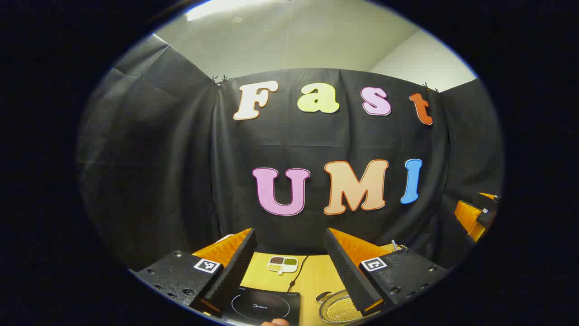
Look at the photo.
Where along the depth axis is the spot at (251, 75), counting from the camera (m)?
About 0.820 m

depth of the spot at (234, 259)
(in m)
About 0.079 m

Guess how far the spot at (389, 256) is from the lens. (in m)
About 0.061 m

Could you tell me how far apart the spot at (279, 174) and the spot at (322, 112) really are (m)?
About 0.431 m

